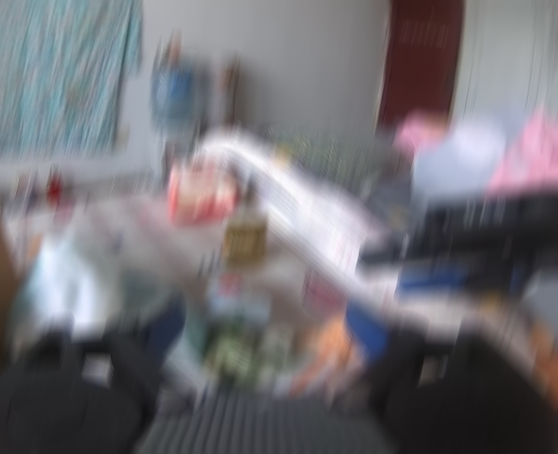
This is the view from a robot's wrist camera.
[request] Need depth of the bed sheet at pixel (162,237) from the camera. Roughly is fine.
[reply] ~46 cm
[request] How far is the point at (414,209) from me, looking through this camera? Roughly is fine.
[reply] ~56 cm
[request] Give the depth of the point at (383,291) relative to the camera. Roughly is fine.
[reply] ~36 cm
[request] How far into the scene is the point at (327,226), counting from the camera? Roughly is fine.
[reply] ~45 cm
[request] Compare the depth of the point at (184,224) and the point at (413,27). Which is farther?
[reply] the point at (413,27)
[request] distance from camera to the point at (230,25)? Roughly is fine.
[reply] ~169 cm
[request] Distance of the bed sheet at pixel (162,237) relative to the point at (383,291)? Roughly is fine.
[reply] ~33 cm
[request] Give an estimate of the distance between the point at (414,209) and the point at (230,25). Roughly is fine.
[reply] ~179 cm
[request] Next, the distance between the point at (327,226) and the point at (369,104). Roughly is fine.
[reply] ~264 cm
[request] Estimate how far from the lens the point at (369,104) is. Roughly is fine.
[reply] ~269 cm
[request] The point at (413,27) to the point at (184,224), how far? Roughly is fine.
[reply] ~280 cm
